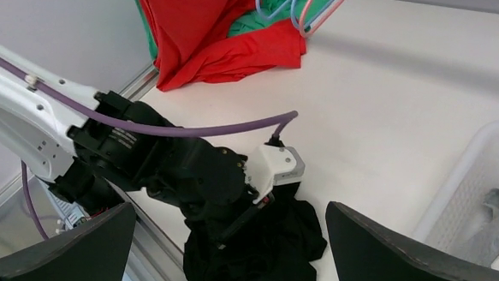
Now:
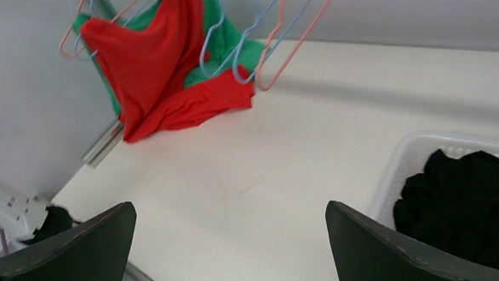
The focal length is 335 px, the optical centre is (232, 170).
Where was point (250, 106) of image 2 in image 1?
[299, 66]
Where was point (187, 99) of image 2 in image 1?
[230, 50]
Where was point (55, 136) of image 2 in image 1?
[86, 74]
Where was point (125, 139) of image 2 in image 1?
[158, 86]
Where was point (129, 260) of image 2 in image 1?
[148, 216]
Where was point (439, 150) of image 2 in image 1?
out of view
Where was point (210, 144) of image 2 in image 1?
[248, 103]
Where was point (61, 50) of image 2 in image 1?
out of view
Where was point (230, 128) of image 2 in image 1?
[273, 88]
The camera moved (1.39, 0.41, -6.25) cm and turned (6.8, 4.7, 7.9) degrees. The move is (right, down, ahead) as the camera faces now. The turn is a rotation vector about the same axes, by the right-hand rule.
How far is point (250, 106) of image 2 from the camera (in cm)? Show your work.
In image 1: (299, 66)
Lens distortion: small
With the camera's turn undone = (299, 66) rotated by (-6.8, -4.7, -7.9) degrees = (258, 103)
Disparity in x = 258 - 250 = 8 px, too small to triangulate
Depth by eye: about 80.4 cm
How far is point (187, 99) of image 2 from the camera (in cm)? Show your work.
In image 1: (230, 50)
Lens distortion: small
With the camera's turn undone = (230, 50) rotated by (-6.8, -4.7, -7.9) degrees = (190, 96)
Disparity in x = 190 - 187 = 3 px, too small to triangulate
Depth by eye: about 83.0 cm
